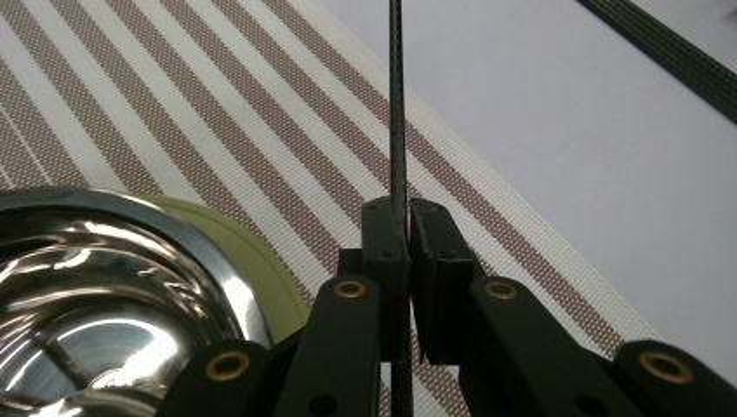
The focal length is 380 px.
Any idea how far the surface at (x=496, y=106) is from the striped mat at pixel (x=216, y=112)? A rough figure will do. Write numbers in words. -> Fourteen centimetres
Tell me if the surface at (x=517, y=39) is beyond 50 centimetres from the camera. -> No
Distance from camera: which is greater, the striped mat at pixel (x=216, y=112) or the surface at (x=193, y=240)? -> The striped mat at pixel (x=216, y=112)
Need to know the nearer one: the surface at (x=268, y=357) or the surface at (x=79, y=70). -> The surface at (x=268, y=357)
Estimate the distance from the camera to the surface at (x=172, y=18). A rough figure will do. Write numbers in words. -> Twenty centimetres
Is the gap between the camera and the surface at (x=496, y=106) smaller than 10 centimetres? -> No
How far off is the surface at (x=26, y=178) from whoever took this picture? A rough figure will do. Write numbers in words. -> Sixteen centimetres
